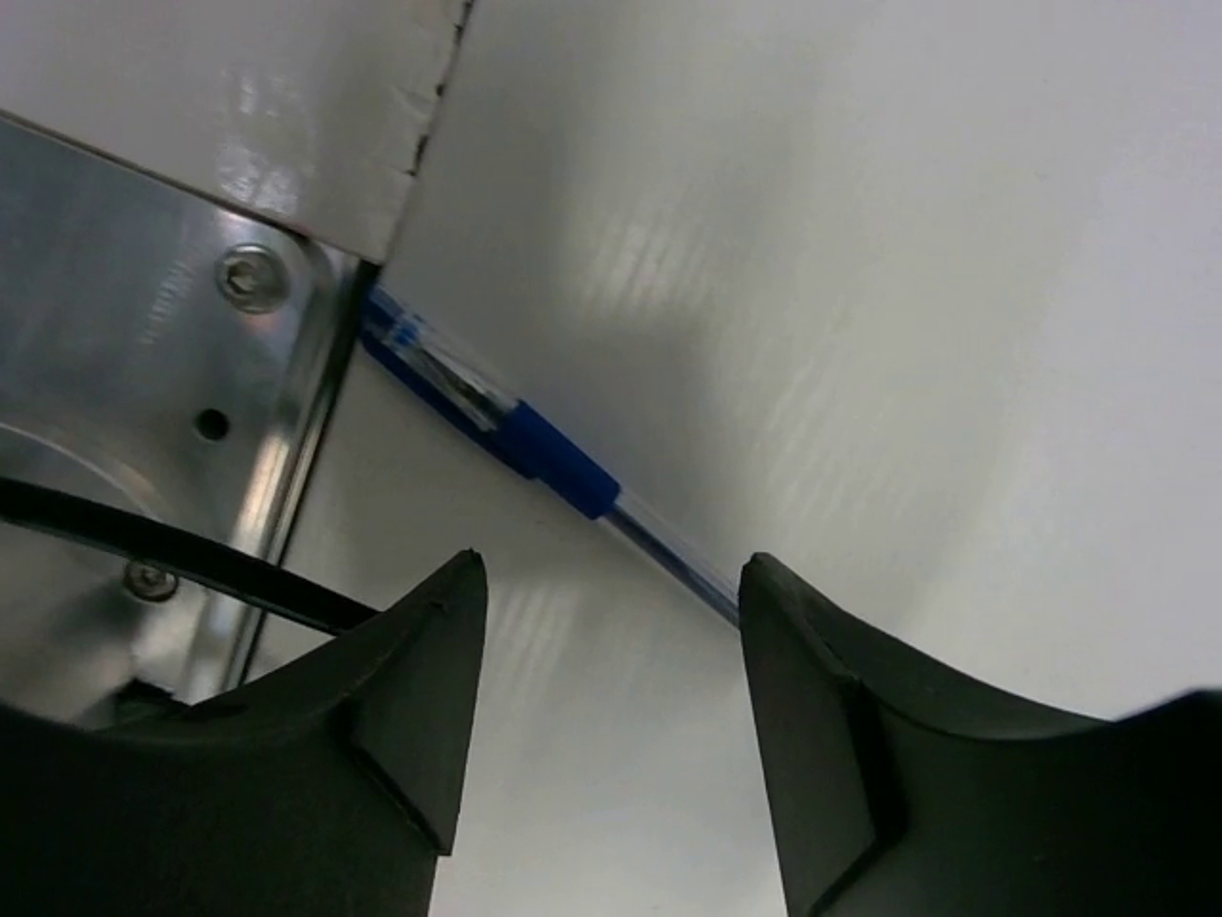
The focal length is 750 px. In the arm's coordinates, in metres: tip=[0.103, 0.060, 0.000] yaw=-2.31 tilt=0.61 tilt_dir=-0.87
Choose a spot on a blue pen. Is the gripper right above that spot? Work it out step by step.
Blue pen: pixel (426, 362)
Where the gripper would land: (603, 540)
Error right in the picture: about -0.036 m
Error up in the picture: about 0.041 m
Picture right, in the arm's axes = (cos(yaw), sin(yaw)) = (cos(-2.31), sin(-2.31)) = (-0.674, -0.739)
Picture up, in the arm's axes = (-sin(yaw), cos(yaw)) = (0.739, -0.674)
Move = error right * picture right + error up * picture up = -0.036 * (-0.674, -0.739) + 0.041 * (0.739, -0.674) = (0.055, -0.001) m
Goal = tip + move = (0.103, 0.060) + (0.055, -0.001) = (0.158, 0.059) m
Distance to move = sqrt(0.055^2 + (-0.001)^2) = 0.055 m
Lined up (within 0.02 m)? 0.055 >= 0.02, so no
